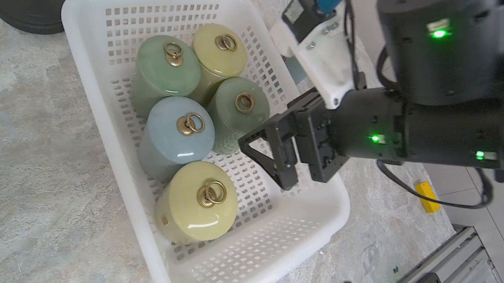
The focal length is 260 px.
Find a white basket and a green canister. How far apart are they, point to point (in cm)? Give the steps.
White basket: pixel (207, 277), depth ≈ 29.2 cm
Green canister: pixel (168, 65), depth ≈ 31.4 cm
Offset in the image plane ≈ 23.3 cm
Depth offset = 31.4 - 29.2 = 2.2 cm
Straight-line distance = √(offset in the image plane² + depth offset²) = √(23.3² + 2.2²) = 23.4 cm
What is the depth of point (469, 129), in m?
0.16
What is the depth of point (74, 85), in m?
0.35
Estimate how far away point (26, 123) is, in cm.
31.4
